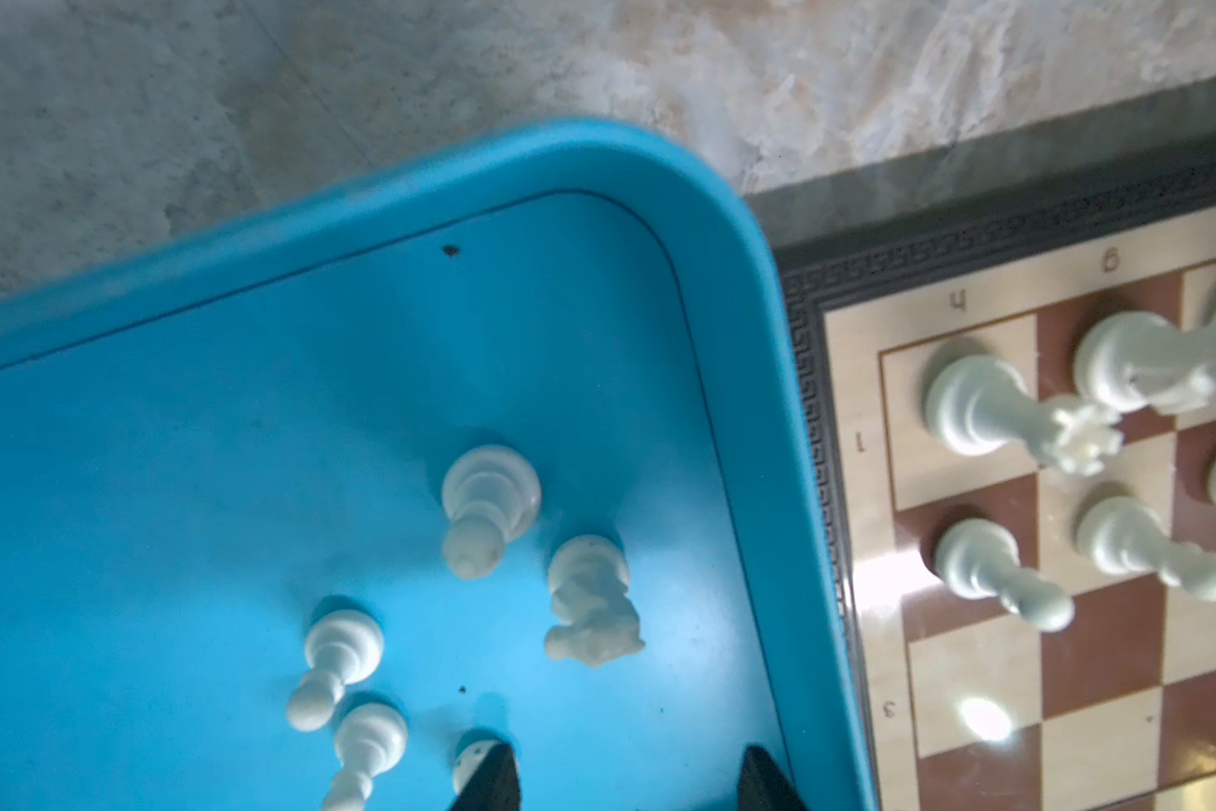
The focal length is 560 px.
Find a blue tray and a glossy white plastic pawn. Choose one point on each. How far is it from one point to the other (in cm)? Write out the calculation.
Blue tray: pixel (148, 455), depth ≈ 11.0 cm
Glossy white plastic pawn: pixel (491, 497), depth ≈ 10.8 cm
Difference across the image ≈ 6.8 cm
Depth difference = 11.0 - 10.8 = 0.2 cm
Straight-line distance = √(difference across the image² + depth difference²) = √(6.8² + 0.2²) = 6.8 cm
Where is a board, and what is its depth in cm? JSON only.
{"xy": [1170, 766], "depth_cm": 14.3}
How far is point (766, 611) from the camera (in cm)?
11.9
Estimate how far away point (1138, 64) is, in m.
0.112
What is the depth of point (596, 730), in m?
0.138
